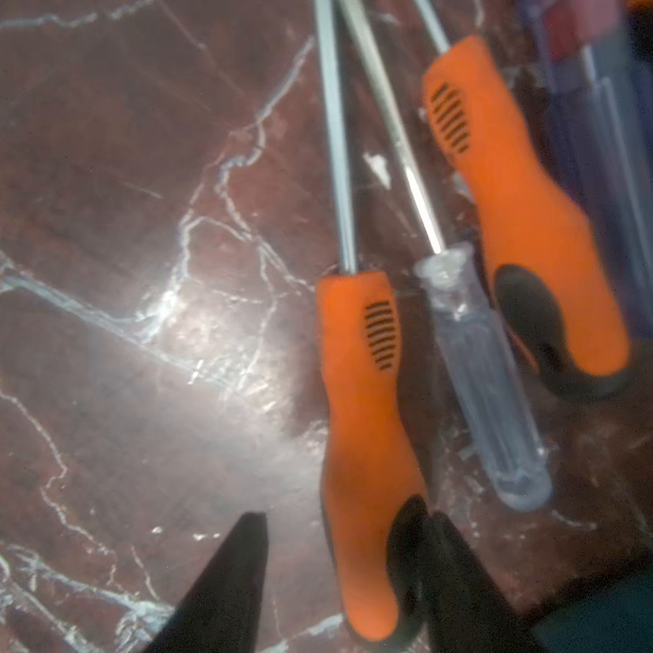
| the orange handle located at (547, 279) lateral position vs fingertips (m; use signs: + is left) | -0.045 |
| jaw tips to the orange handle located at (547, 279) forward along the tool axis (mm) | 14 |
